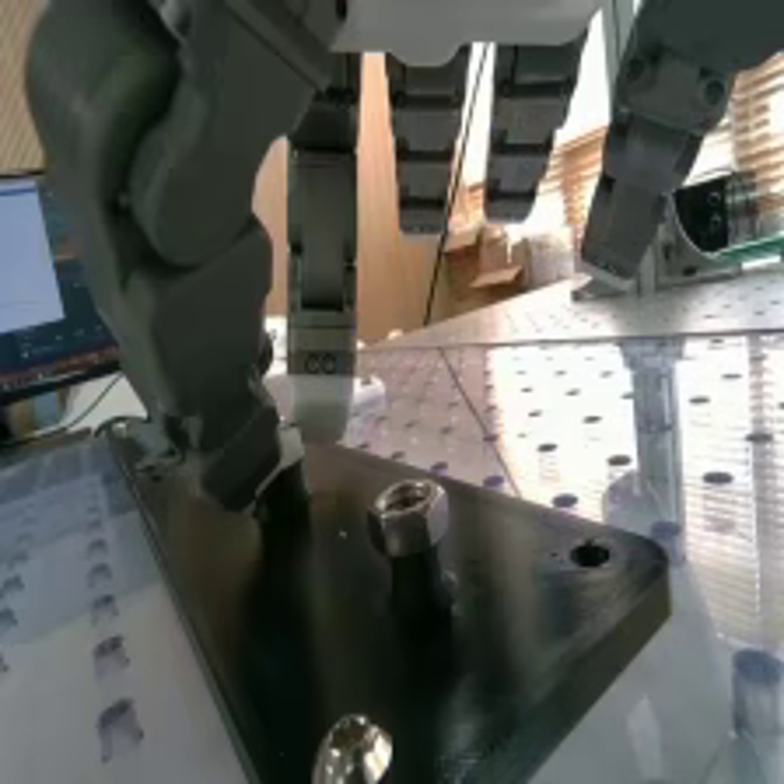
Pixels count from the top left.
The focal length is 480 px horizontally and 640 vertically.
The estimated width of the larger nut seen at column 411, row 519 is 0.013 m.
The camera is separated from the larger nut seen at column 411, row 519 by 0.077 m.
